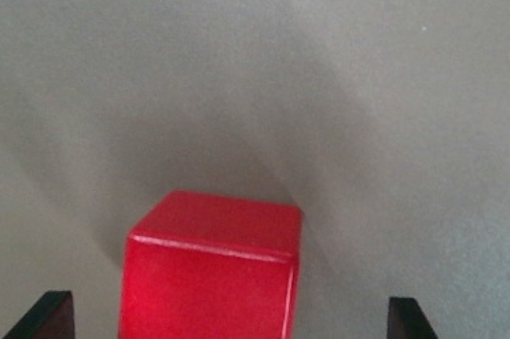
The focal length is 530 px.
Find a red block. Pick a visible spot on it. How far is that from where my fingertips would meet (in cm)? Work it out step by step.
Where the fingertips would meet: at (231, 328), depth: about 16.4 cm
Red block: at (211, 265), depth: about 14.9 cm
Forward = object depth - fingertip depth = 14.9 - 16.4 = -1.5 cm
Right of the fingertips: about -0.5 cm
Down from the fingertips: about -2.4 cm
Distance = sqrt(forward^2 + right^2 + down^2) = sqrt((-1.5)^2 + (-0.5)^2 + (-2.4)^2) = 2.9 cm
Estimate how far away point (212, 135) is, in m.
0.20
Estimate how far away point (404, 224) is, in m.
0.19
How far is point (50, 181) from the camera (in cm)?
20.2
